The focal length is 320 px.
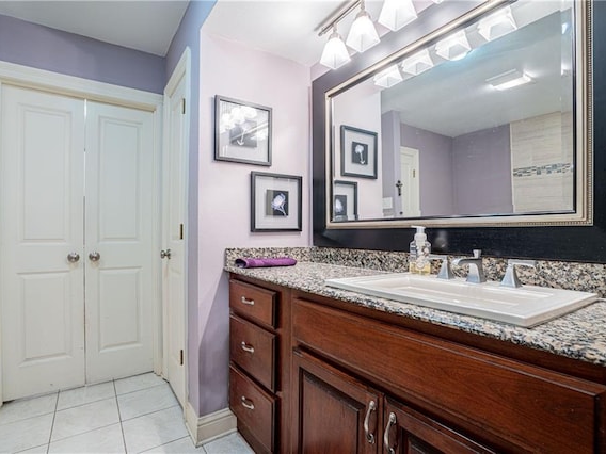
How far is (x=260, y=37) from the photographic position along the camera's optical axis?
168cm

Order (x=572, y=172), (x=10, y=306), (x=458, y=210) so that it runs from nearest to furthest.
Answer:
(x=572, y=172), (x=458, y=210), (x=10, y=306)

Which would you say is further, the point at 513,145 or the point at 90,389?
the point at 90,389

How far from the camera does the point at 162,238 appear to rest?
7.57ft

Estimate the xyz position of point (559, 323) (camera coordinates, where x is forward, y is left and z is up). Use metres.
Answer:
(0.66, -0.50, -0.19)

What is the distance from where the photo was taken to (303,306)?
111 centimetres

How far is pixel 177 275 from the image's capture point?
6.53 ft

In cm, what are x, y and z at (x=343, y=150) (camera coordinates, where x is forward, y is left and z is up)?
(180, -22, 42)

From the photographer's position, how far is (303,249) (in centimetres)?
193

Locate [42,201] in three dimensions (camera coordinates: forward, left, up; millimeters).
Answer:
(2002, 1697, 162)

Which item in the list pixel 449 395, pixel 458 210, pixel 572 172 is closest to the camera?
pixel 449 395

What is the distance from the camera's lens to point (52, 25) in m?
1.95

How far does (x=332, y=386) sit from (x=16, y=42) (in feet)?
8.53

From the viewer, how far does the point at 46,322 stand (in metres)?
2.01

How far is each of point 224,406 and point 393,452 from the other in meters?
1.14

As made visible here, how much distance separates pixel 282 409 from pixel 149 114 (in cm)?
218

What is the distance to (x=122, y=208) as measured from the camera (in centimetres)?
224

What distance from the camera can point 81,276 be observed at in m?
2.11

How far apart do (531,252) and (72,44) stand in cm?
276

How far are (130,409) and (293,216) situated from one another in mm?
1486

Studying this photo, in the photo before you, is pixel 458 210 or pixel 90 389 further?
pixel 90 389

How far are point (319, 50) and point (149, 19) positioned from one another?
1.07m

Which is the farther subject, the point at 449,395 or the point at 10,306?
the point at 10,306
